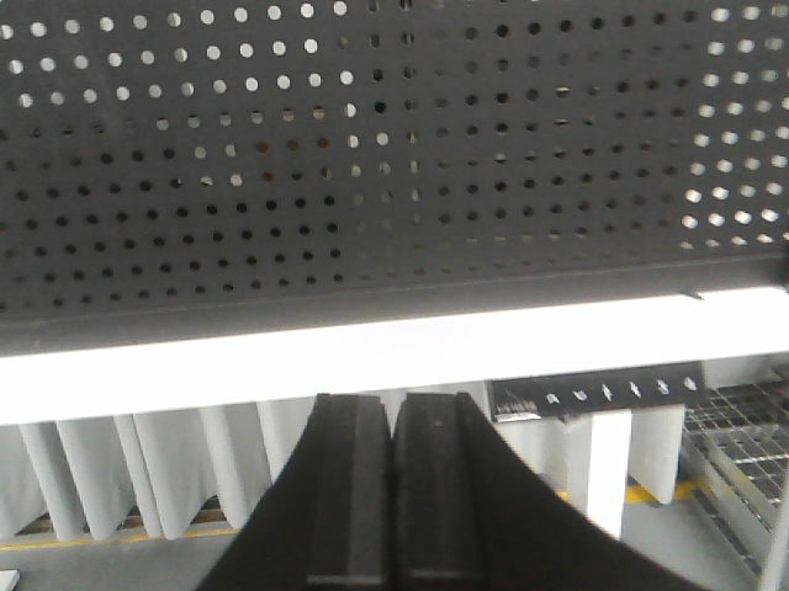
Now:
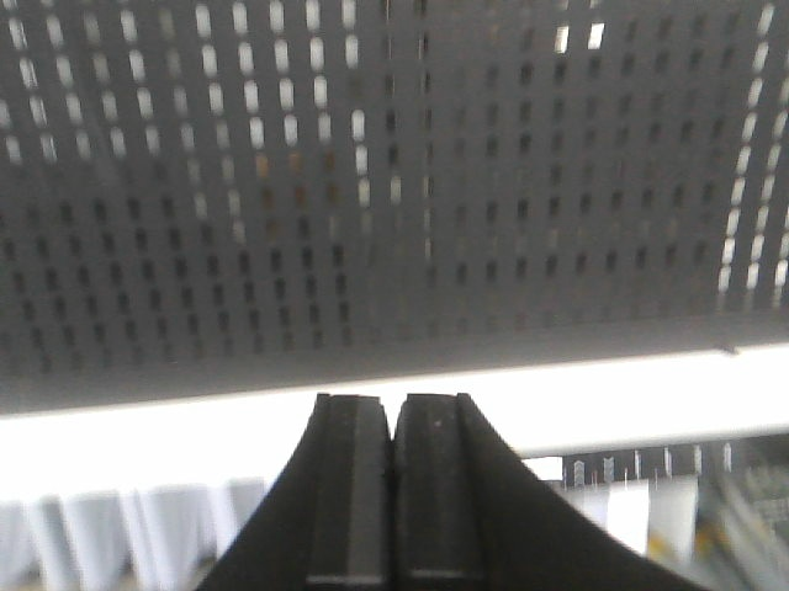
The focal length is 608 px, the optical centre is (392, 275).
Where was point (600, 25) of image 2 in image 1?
out of view
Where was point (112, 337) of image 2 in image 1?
[121, 281]
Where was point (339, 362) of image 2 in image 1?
[332, 305]
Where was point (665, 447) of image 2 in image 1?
[630, 381]
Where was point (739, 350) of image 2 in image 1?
[702, 294]
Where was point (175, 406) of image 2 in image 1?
[180, 346]
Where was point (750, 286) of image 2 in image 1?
[713, 232]
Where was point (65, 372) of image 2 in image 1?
[78, 313]
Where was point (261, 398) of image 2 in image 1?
[260, 338]
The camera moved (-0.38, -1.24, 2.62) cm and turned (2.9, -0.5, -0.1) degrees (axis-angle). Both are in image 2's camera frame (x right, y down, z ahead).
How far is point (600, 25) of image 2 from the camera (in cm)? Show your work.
In image 1: out of view, so can't triangulate
Depth by eye ≈ 28.2 cm
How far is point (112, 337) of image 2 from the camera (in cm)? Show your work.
In image 1: (121, 281)
Lens distortion: small
Without the rotation = (121, 281) rotated by (-2.9, 0.5, 0.1) degrees = (127, 311)
Disparity in y = 311 - 337 = -26 px
Pixels from centre = 311 - 275 = 36 px
Depth = (focal length × move down - pixels from centre × move ahead) / disparity = (608 × (-1.24) - 36 × 2.62) / (-26) = (-753.92 - 94.32) / (-26) = -848.24 / (-26) = 32.6 cm
